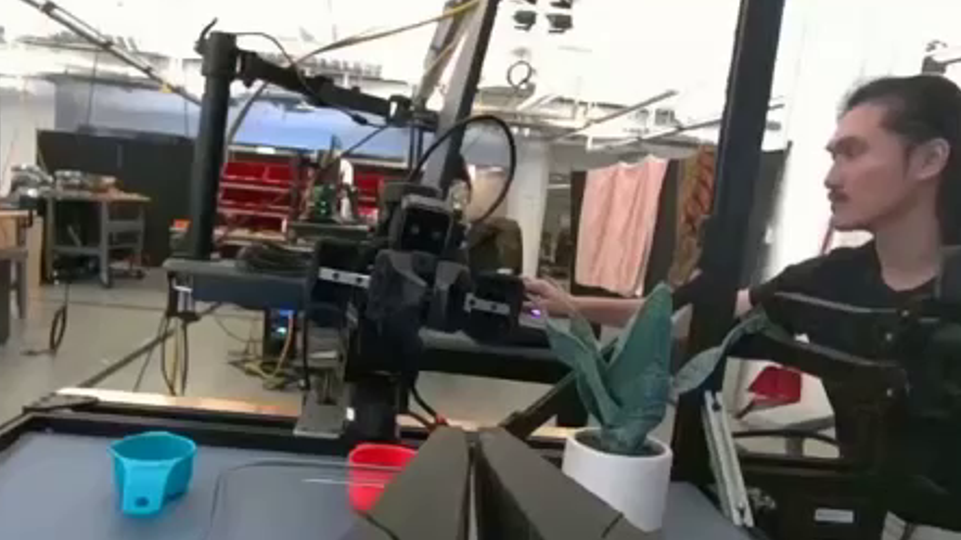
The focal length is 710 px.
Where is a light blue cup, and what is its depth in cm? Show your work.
Location: (152, 467)
Opposite edges: (115, 480), (191, 465)
Apparent span = sqrt((191 - 115)^2 + (480 - 465)^2) = 77 px
Physical span: about 6.8 cm
Depth = focal length * physical span / apparent span = 710 * 6.8 / 77 = 62.7 cm
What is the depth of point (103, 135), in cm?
491.9
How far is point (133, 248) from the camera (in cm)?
512.9
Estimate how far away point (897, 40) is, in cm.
347.5
